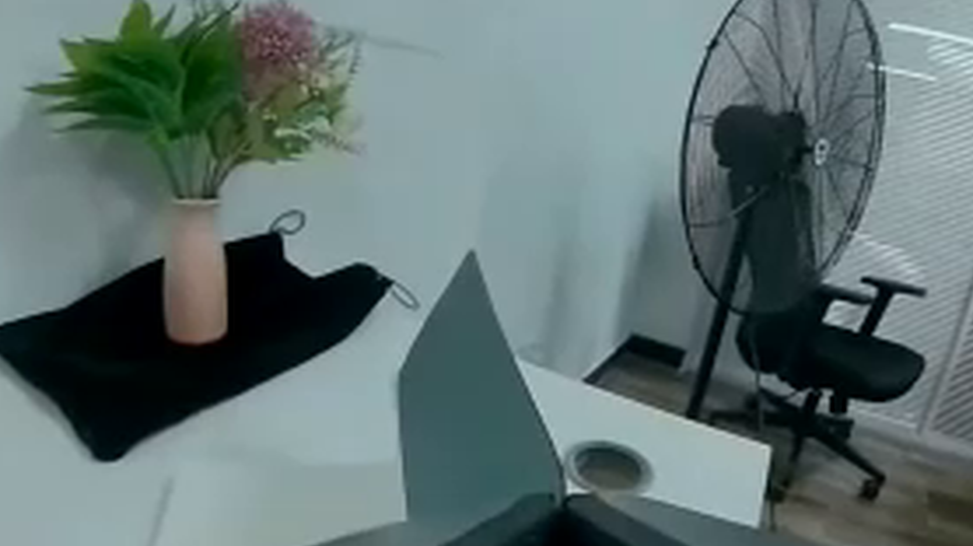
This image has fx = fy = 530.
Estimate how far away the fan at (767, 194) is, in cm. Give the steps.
Actual span ≈ 40.0 cm
Edge pixels: (680, 175), (858, 214)
Apparent span = √((858 - 680)² + (214 - 175)²) = 182 px
Distance from the camera = focal length × actual span / apparent span = 530 × 40.0 / 182 = 116.5 cm
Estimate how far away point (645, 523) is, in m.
0.091
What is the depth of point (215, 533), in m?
0.233
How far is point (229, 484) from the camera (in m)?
0.270
